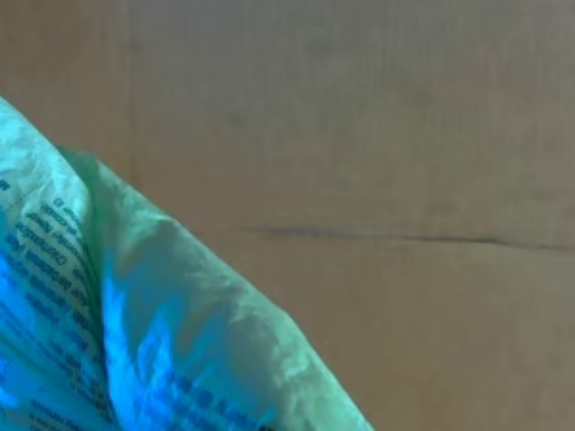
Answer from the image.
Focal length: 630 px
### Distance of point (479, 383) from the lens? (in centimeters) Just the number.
26.9

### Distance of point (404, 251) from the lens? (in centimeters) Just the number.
23.5

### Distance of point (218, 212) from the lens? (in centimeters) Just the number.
23.5

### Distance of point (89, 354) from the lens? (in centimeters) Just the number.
8.2

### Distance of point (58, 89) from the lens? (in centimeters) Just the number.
21.4

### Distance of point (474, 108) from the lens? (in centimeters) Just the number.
20.2

